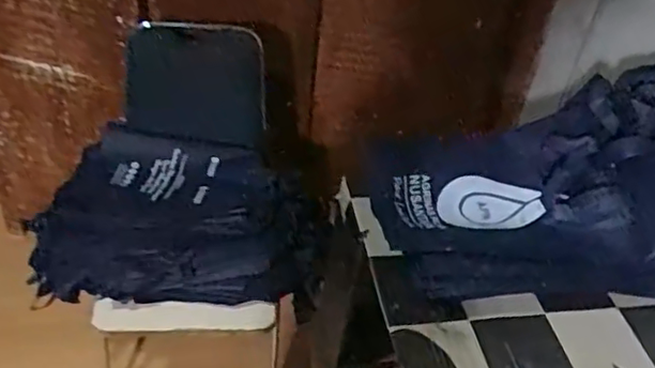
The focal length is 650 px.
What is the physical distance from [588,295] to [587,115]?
0.285 metres

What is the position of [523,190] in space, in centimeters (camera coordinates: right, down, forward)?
(32.0, 1.1, 105.1)

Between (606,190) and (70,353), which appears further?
(70,353)

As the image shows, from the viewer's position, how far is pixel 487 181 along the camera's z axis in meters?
1.070

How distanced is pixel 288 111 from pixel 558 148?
0.727 meters

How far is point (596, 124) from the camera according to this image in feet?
3.332

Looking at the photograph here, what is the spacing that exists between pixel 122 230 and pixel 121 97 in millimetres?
372

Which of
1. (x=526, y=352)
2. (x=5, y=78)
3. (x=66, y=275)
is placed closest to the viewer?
(x=526, y=352)

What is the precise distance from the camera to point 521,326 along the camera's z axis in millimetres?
971

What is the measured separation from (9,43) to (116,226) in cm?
57.4

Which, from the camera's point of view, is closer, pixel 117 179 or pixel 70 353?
pixel 117 179

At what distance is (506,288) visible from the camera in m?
0.975

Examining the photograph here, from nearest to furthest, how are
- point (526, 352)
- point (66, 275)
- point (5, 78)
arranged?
point (526, 352) → point (66, 275) → point (5, 78)

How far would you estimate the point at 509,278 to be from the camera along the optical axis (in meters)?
0.965

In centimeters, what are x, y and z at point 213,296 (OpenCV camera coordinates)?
(-24.6, 24.3, 139.1)

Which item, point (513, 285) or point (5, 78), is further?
point (5, 78)

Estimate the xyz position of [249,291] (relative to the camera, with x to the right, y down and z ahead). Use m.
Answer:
(-0.171, 0.238, 1.425)

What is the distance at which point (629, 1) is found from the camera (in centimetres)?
143.2

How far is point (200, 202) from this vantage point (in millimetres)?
1444

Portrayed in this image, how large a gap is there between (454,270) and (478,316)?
92mm

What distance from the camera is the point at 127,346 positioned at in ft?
6.008

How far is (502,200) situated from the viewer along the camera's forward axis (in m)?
1.054

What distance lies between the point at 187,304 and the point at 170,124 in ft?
1.581
